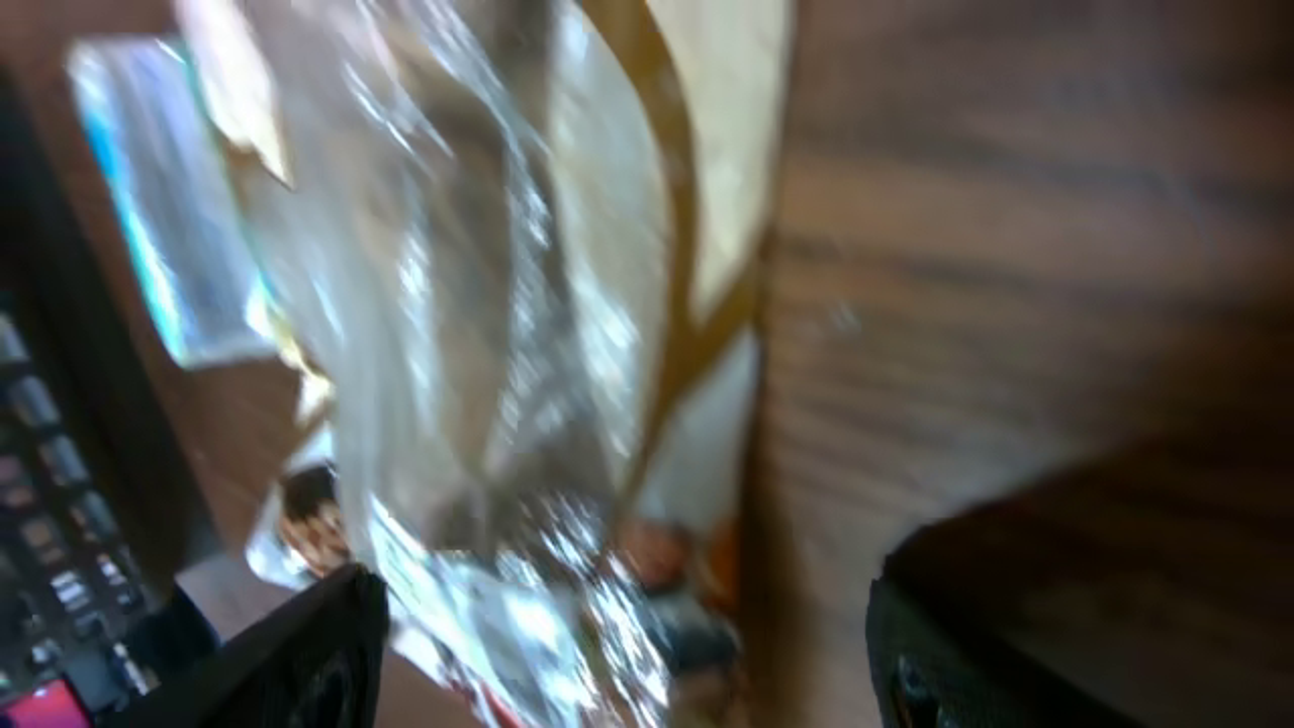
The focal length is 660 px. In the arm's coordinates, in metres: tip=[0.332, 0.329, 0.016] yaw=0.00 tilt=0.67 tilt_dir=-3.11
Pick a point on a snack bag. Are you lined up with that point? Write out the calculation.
Snack bag: at (506, 189)
Going straight down, the gripper lands at: (640, 601)
Gap right in the image ~ -0.022 m
Gap up in the image ~ 0.056 m
Image right, in the arm's axes = (cos(yaw), sin(yaw)) = (cos(0.00), sin(0.00)) = (1.000, 0.000)
Image up, in the arm's axes = (-sin(yaw), cos(yaw)) = (0.000, 1.000)
Move = gap right * image right + gap up * image up = -0.022 * (1.000, 0.000) + 0.056 * (0.000, 1.000) = (-0.022, 0.056) m
Target = tip + move = (0.332, 0.329) + (-0.022, 0.056) = (0.310, 0.385) m
Length of the move = sqrt((-0.022)**2 + 0.056**2) = 0.060 m
Lined up (within 0.02 m)? 0.060 >= 0.02, so no
